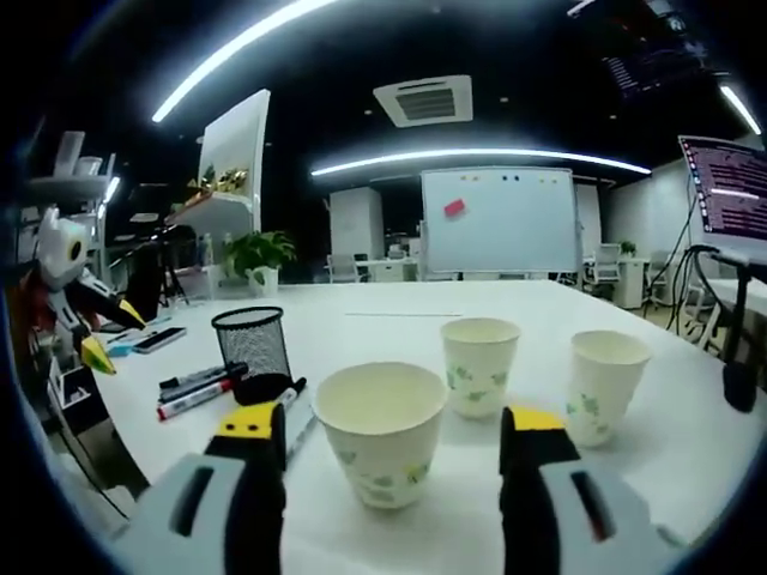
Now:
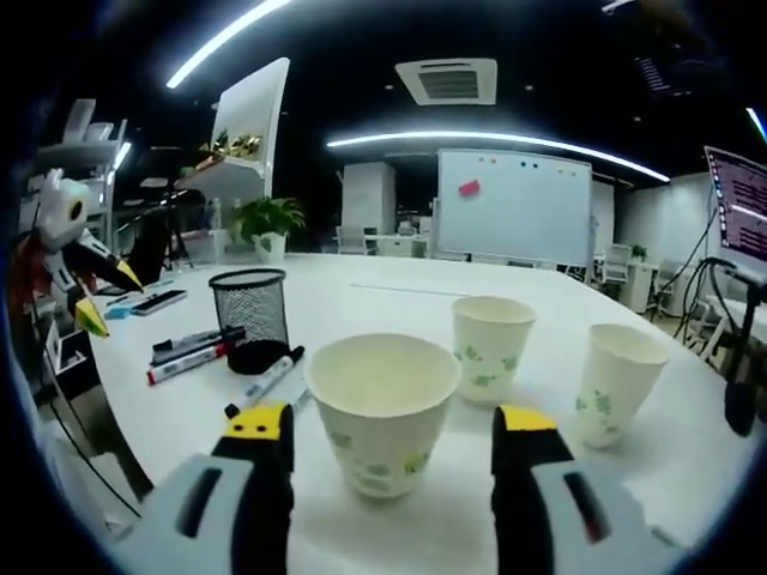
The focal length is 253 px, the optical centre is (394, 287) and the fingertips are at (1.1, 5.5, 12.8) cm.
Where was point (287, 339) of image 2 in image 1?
[289, 372]
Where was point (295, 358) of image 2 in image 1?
[298, 389]
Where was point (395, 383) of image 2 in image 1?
[392, 405]
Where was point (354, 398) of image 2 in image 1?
[356, 420]
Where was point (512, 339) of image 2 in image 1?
[498, 356]
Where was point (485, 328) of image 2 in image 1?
[472, 349]
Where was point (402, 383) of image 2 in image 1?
[398, 405]
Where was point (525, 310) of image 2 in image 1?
[510, 328]
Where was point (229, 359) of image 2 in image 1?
[235, 394]
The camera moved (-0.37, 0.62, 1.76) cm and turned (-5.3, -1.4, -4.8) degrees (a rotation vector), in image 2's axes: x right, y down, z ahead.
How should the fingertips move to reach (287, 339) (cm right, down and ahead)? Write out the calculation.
Match in image 1: (289, 372)
Lens distortion: small
Corrected for the turn = (289, 372) rotated by (5.3, 1.4, 4.8) degrees = (293, 338)
Parallax in x = 293 - 287 = 6 px, too small to triangulate
Depth by eye: about 25.9 cm
Right of the camera: about -12.0 cm
Down from the camera: about 5.7 cm
From the fingertips = (right, down, depth) - fingertips = (-12.0, 5.7, 25.9) - (1.1, 5.5, 12.8) = (-13.1, 0.2, 13.1) cm
Between the fingers? no
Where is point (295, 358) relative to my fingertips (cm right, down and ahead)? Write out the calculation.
Match in image 1: (298, 389)
Lens distortion: too large to triangulate
Depth by eye: about 25.1 cm
Right of the camera: about -10.7 cm
Down from the camera: about 7.7 cm
From the fingertips = (right, down, depth) - fingertips = (-10.7, 7.7, 25.1) - (1.1, 5.5, 12.8) = (-11.8, 2.2, 12.3) cm
Between the fingers? no
